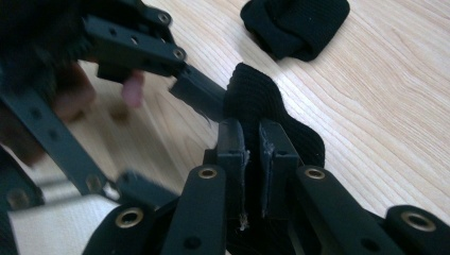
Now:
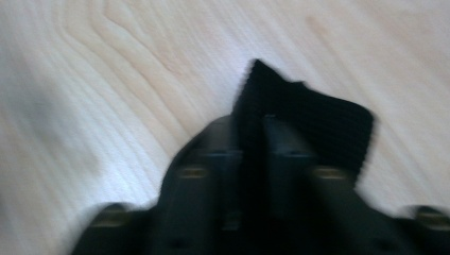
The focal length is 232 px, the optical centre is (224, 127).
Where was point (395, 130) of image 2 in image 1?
[360, 14]
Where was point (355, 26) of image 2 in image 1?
out of view
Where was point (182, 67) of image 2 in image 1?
out of view
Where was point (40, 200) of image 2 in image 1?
[180, 45]
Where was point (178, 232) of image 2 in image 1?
on the gripper
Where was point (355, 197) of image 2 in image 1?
on the gripper
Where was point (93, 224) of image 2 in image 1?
on the gripper
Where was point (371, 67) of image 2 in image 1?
out of view
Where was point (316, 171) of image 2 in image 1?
on the gripper
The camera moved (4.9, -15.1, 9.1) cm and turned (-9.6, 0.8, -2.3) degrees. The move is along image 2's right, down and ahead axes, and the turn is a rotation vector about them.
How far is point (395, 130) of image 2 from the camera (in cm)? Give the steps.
In image 1: (360, 14)
Lens distortion: small
Without the rotation = (360, 14) rotated by (9.6, -0.8, 2.3) degrees = (375, -31)
Shift in y = -31 - 130 = -161 px
Pixels from centre = -31 - 127 = -158 px
Depth = (focal length · move down - pixels from centre · move ahead) / shift = (232 · (-15.1) - (-158) · 9.1) / (-161) = (-3503.2 - (-1437.8)) / (-161) = -2065.4 / (-161) = 12.8 cm
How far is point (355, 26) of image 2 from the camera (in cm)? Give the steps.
In image 1: out of view, so can't triangulate
Depth ≈ 14.6 cm
